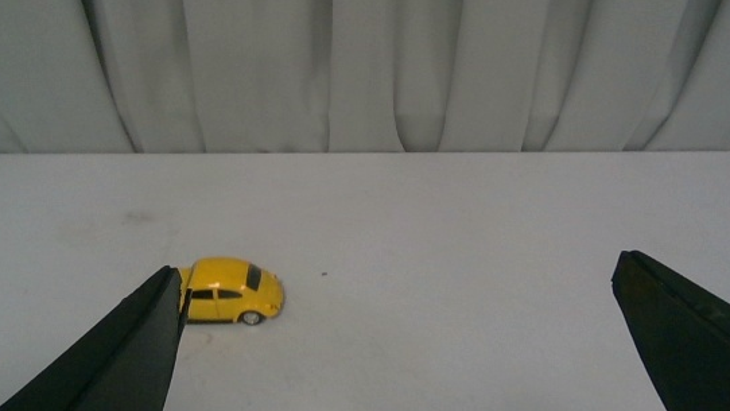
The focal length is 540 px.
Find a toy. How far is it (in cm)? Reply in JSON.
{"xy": [226, 290], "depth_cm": 37.1}
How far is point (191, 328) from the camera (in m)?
0.415
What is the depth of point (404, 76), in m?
0.531
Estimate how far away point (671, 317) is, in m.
0.085
